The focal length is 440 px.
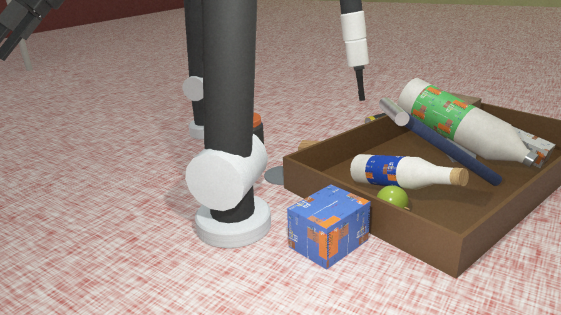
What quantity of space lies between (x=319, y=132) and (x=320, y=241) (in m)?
0.576

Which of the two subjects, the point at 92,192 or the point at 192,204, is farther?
the point at 92,192

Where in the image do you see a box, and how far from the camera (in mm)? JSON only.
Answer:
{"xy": [328, 225], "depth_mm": 680}

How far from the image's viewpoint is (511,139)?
899 mm

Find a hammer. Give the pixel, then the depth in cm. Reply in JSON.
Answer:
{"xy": [437, 140], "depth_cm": 86.6}

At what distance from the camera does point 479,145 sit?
925 mm

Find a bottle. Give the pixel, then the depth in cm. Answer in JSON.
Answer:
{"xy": [464, 123], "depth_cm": 94.1}

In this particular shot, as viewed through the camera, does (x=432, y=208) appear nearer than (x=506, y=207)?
No

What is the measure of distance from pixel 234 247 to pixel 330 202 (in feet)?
0.608

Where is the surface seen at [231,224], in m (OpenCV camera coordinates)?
(-0.085, 0.117, 0.774)

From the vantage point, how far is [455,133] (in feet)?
3.144

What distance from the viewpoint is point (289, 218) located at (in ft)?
2.412

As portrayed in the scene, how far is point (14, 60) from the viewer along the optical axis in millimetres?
2273

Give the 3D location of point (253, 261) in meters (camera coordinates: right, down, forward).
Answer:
(-0.045, 0.173, 0.733)

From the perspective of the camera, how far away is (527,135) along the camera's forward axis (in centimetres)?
96.2

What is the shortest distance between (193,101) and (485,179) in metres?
0.744

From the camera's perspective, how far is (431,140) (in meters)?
0.866

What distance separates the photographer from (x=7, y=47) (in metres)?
0.864

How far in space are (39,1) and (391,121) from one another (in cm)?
82.4

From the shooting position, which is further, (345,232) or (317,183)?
(317,183)
